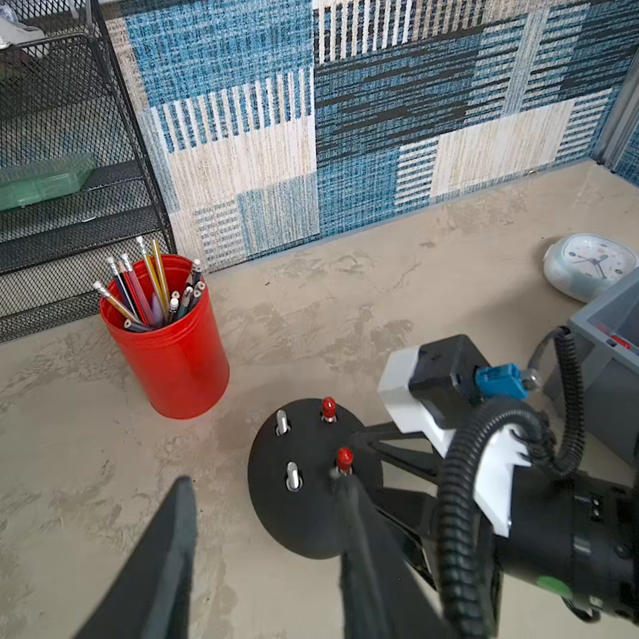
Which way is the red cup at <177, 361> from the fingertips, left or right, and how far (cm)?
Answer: For the red cup at <177, 361>: 9.1 centimetres to the left.
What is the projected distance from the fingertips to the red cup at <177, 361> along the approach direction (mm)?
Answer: Looks like 258 millimetres.
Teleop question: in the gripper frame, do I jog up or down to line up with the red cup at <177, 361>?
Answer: In the gripper's own frame, the vertical direction toward the red cup at <177, 361> is down.
